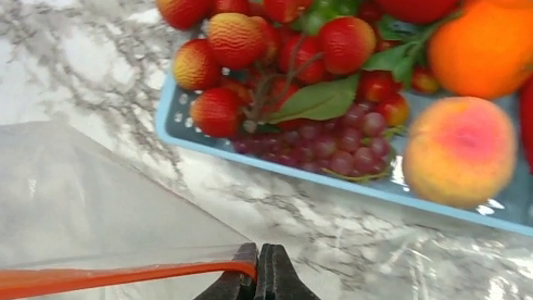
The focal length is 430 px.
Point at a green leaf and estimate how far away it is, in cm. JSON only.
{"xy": [320, 101], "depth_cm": 32.4}
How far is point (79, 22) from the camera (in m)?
0.475
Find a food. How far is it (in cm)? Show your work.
Pixel: (485, 52)
Opposite edges: (457, 18), (530, 75)
Size in the image = √((530 - 457)² + (75 - 18)²) = 93 px
Real size ≈ 6.4 cm
Distance = focal length × real size / size in the image = 430 × 6.4 / 93 = 29.6 cm
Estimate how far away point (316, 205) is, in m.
0.372
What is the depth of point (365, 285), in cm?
35.2
